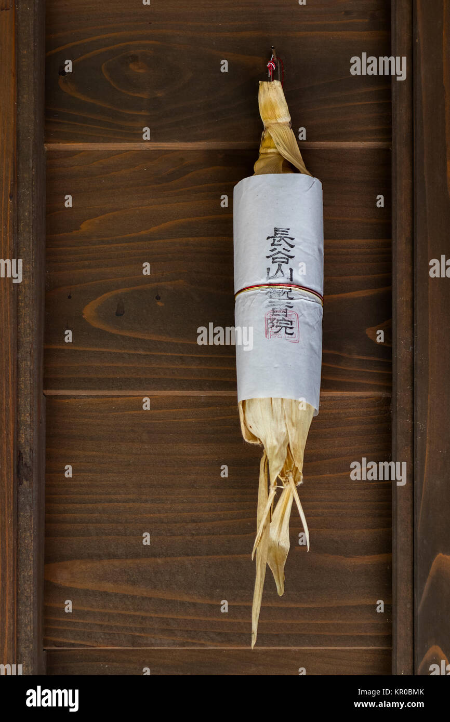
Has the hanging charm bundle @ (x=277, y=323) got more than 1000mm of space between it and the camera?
no
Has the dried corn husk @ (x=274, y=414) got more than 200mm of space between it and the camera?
yes
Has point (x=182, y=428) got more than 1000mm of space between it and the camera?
no
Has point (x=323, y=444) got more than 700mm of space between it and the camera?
no
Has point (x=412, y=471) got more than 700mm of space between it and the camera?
no
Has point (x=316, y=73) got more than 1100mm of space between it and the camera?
no
